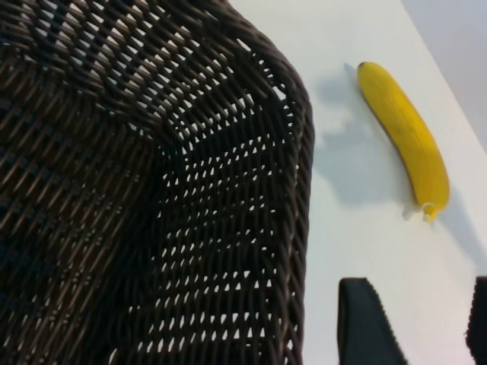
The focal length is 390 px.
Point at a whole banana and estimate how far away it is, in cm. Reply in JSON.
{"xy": [404, 129], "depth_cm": 43.4}
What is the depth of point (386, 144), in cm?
44.9
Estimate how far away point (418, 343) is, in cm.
37.3
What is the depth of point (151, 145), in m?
0.26
